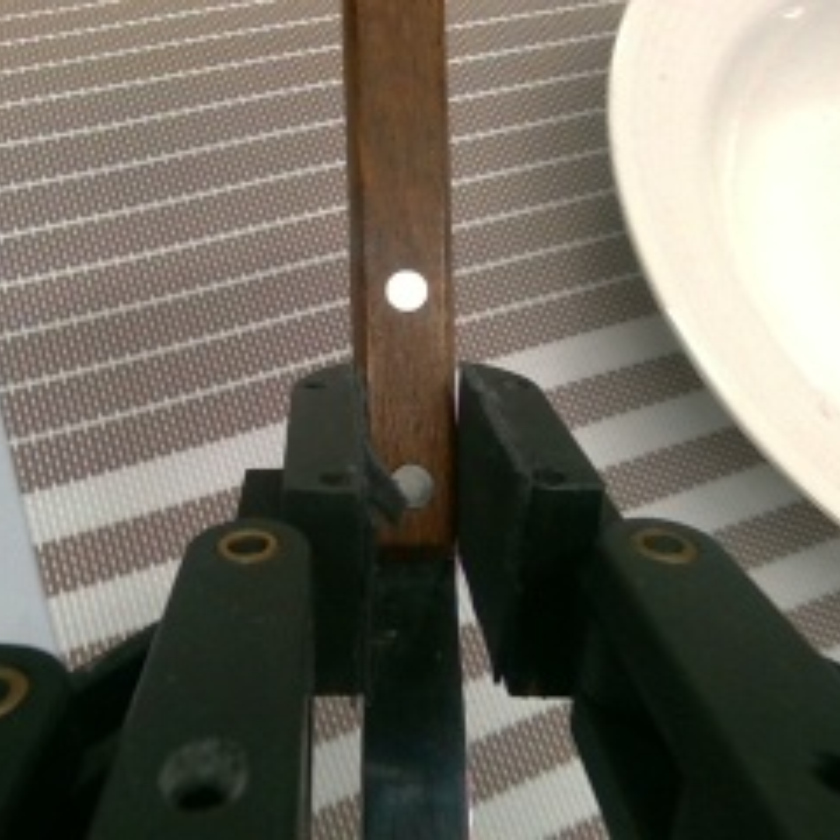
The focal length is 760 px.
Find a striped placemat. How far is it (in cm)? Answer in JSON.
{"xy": [138, 117], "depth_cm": 19.8}
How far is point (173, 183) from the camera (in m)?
0.193
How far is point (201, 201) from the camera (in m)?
0.193
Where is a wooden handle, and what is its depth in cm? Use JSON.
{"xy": [400, 386], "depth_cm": 10.0}
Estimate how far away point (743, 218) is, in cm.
20.2
